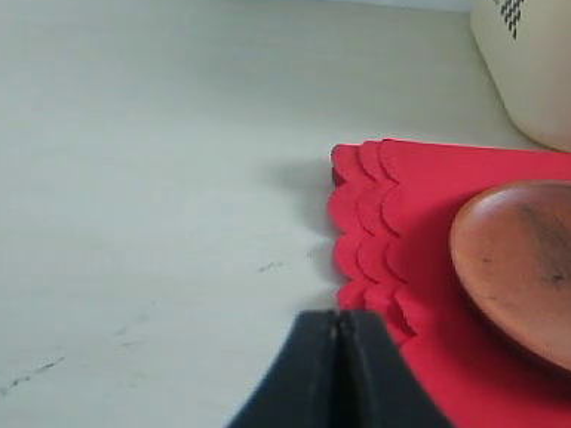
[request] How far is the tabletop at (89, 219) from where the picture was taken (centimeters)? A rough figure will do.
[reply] approx. 40 cm
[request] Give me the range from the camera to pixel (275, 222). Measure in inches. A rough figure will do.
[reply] approx. 16 in
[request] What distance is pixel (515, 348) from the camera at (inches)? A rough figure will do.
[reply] approx. 13 in
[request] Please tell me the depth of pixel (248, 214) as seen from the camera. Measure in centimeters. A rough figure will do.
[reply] approx. 41 cm
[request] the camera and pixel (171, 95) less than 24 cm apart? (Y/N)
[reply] N
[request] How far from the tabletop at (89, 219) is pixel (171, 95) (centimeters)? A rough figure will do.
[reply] approx. 14 cm
